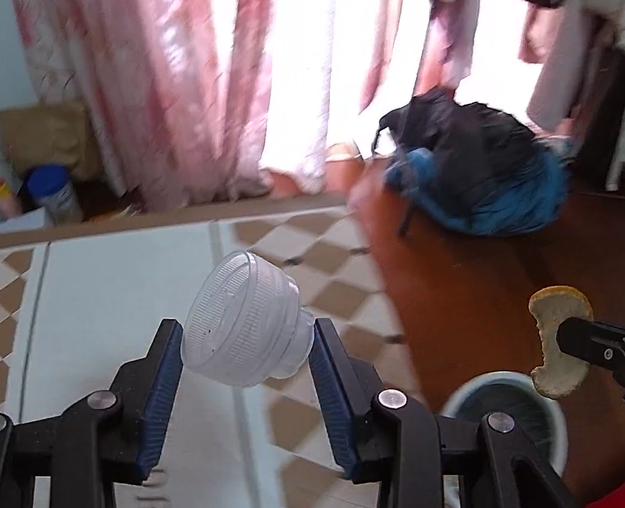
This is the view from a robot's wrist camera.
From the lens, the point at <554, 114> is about 33 inches away.
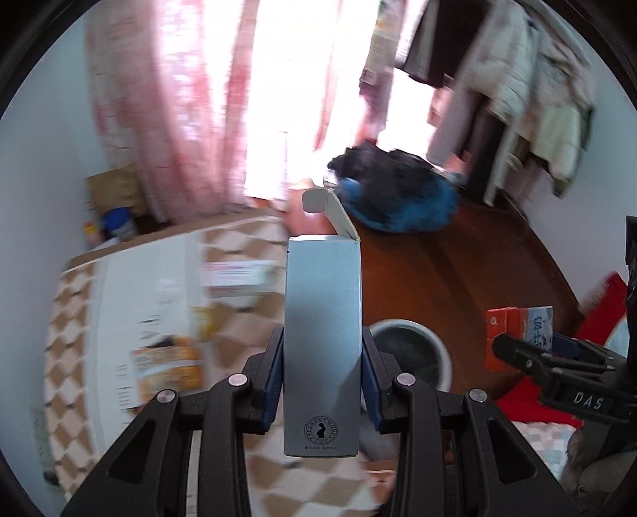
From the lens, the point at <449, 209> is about 42 inches away.
